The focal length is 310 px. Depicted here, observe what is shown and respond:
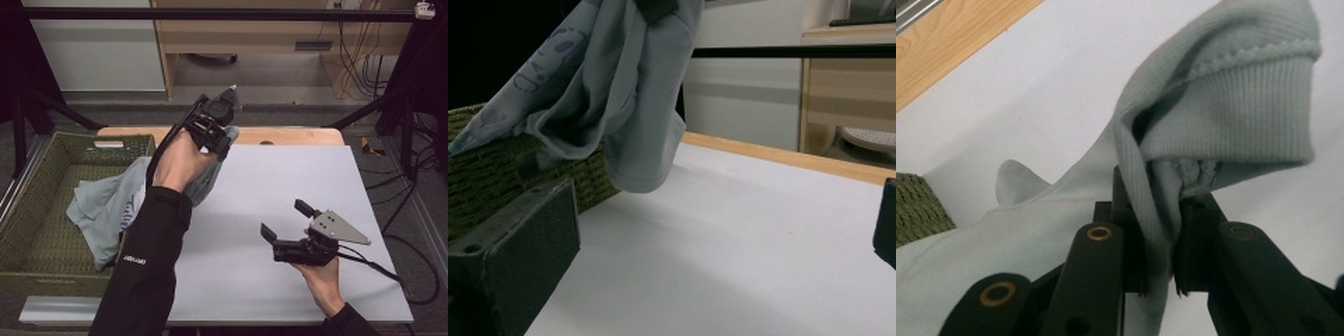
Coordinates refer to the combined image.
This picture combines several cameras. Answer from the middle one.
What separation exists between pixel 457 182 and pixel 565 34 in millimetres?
175

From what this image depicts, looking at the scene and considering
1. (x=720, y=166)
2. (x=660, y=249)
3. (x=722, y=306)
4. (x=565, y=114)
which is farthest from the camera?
(x=720, y=166)

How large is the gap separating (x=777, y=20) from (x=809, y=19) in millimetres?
137

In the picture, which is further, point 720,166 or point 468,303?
point 720,166

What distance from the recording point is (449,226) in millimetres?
305

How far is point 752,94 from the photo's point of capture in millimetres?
1455

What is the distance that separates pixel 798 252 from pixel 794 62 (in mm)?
1205

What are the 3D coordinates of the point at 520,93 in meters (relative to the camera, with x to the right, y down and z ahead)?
(-0.125, -0.062, 0.262)

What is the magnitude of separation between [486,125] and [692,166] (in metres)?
0.289

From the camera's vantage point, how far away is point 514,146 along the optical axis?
1.072 ft

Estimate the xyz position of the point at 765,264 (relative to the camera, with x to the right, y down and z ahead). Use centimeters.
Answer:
(8.7, 9.0, 27.8)

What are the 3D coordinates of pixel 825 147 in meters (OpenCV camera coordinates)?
(0.891, -0.118, 1.693)

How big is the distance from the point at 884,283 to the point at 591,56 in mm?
302

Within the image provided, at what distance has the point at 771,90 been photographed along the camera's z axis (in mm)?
1390

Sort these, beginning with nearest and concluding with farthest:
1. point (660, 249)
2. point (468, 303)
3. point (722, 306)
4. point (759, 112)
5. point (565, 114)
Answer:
1. point (468, 303)
2. point (722, 306)
3. point (565, 114)
4. point (660, 249)
5. point (759, 112)

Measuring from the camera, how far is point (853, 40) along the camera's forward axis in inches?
43.68

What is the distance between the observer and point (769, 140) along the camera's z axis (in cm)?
150.8

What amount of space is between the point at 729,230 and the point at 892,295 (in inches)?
6.14

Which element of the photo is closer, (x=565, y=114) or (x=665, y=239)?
(x=565, y=114)

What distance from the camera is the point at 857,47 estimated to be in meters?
0.887

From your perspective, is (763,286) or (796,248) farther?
(796,248)

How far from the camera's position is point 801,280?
0.834 ft

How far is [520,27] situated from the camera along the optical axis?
61.5cm
